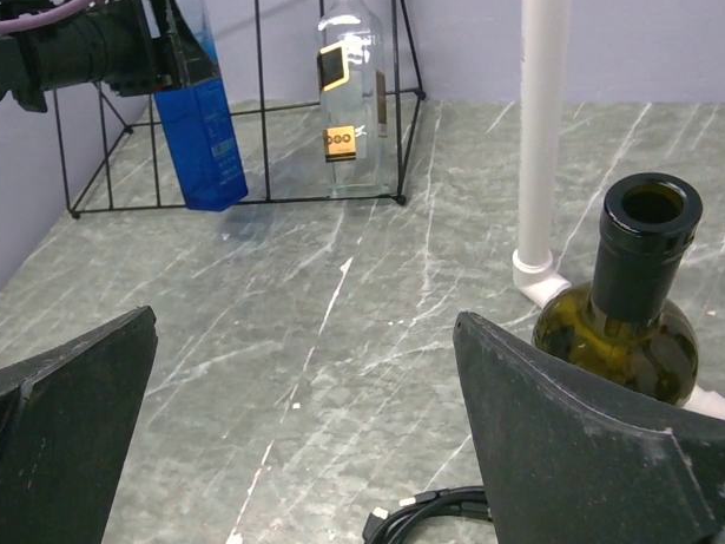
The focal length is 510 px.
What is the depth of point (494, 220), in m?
0.55
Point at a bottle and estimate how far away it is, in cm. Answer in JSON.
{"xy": [351, 45], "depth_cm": 54.5}
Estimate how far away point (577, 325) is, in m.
0.24
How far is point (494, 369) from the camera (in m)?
0.11
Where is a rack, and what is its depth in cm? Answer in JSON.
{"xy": [78, 207], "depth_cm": 80.2}
